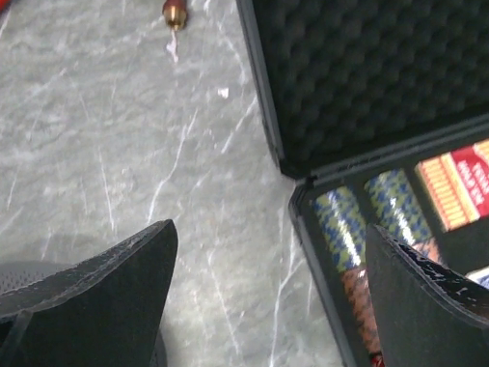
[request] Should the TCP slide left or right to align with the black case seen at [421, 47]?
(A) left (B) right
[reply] B
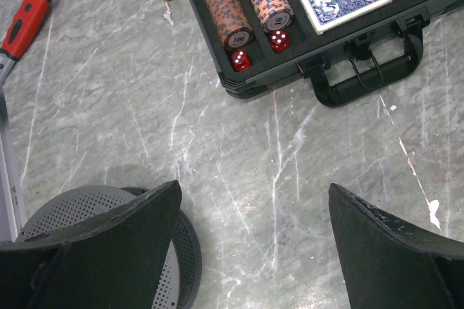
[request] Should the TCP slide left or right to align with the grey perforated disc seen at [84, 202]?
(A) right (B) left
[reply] B
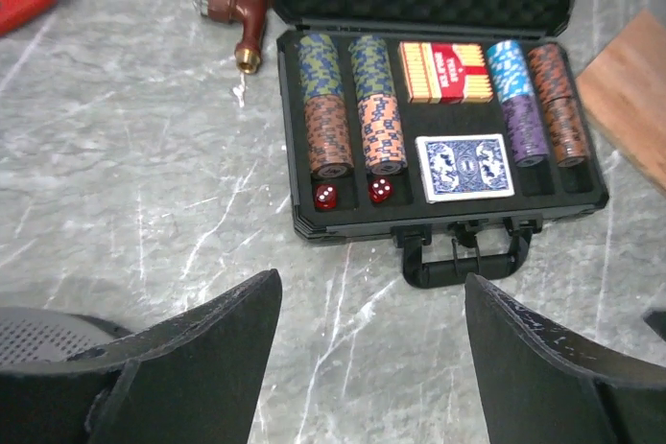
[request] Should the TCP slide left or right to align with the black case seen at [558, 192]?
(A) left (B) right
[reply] B
